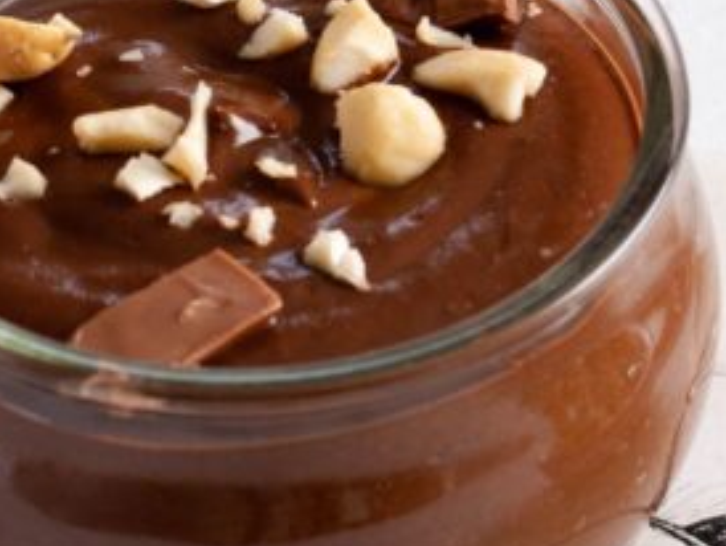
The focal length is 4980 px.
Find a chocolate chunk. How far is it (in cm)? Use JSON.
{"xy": [184, 314], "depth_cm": 46.0}
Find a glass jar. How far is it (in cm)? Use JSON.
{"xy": [250, 454], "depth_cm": 45.7}
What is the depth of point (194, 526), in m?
0.459
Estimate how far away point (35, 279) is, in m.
0.469
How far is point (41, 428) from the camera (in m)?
0.462
